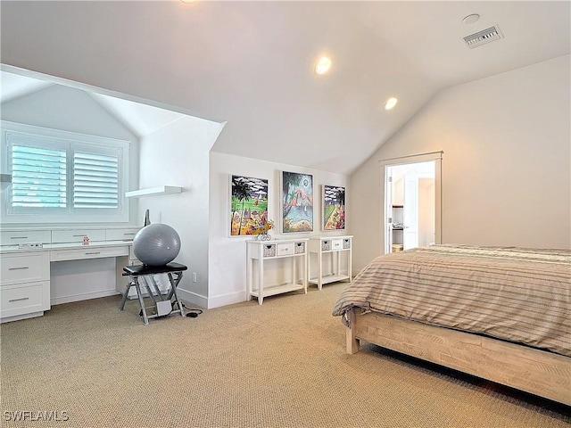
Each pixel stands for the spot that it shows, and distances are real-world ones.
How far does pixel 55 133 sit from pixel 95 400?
390cm

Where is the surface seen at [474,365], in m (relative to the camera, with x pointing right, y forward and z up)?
(1.21, 2.13, -0.97)

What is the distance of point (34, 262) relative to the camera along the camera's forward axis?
371cm

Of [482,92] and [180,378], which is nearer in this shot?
[180,378]

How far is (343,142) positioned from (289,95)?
1652 millimetres

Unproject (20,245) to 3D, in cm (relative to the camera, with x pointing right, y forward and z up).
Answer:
(-313, 392, -37)

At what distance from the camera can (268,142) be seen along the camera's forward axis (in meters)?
4.41

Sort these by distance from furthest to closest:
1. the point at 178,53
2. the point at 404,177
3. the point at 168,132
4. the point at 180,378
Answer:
the point at 404,177 > the point at 168,132 > the point at 178,53 > the point at 180,378

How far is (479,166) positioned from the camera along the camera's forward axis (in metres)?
4.64

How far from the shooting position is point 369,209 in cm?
599

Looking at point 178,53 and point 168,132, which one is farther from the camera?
point 168,132

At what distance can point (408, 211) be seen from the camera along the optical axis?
7164mm

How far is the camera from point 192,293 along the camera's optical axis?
14.3 ft

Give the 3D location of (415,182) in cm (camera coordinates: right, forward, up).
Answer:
(285, 730, 70)

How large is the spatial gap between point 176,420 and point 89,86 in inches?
104

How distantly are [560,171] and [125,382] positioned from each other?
16.5 ft

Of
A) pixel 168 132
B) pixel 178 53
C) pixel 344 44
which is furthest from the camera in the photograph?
pixel 168 132

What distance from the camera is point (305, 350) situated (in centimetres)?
280

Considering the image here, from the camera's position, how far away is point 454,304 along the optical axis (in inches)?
86.4

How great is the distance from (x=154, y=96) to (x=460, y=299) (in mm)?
3058

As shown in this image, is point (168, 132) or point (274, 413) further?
point (168, 132)

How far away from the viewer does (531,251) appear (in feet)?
10.1

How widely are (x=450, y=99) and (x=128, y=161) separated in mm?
5030
